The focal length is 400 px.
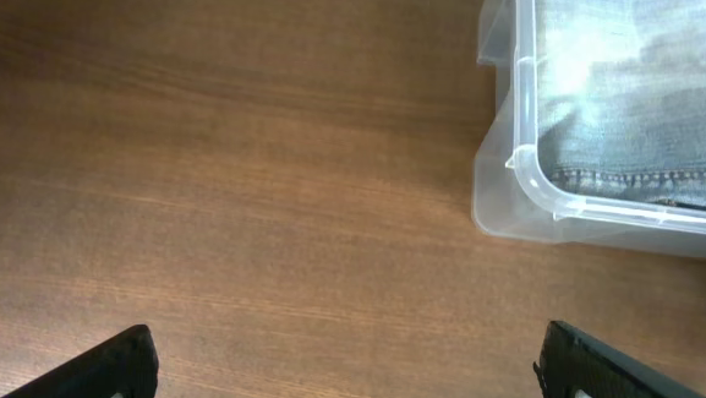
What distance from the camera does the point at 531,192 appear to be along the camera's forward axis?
0.722 feet

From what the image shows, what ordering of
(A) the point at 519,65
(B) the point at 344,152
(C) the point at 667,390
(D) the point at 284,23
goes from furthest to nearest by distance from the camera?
(D) the point at 284,23 → (B) the point at 344,152 → (A) the point at 519,65 → (C) the point at 667,390

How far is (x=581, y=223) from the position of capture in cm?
26.5

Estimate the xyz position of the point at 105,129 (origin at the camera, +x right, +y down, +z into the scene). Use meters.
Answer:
(-0.220, -0.062, 0.350)

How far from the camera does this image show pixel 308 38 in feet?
1.277

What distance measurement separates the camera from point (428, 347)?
305 millimetres

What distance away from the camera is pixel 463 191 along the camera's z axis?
0.346m

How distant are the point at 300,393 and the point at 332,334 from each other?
48 mm

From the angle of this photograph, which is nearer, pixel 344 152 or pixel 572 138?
pixel 572 138

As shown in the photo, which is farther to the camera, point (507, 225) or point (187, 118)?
point (187, 118)

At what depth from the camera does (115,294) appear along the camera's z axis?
30.7 centimetres

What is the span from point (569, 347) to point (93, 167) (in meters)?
0.376

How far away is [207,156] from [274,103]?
77mm

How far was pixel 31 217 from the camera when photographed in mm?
323

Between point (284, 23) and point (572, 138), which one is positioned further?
point (284, 23)

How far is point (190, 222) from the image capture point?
1.074 feet

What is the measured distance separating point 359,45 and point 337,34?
0.025 m

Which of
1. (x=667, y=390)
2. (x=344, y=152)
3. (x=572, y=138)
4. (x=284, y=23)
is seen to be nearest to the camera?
(x=667, y=390)

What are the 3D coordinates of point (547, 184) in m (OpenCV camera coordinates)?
(0.107, -0.008, 0.218)

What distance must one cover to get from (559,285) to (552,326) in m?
0.264

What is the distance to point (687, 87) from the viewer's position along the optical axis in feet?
0.824

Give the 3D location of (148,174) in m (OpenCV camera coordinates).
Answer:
(-0.175, -0.021, 0.339)

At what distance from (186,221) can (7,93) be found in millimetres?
211
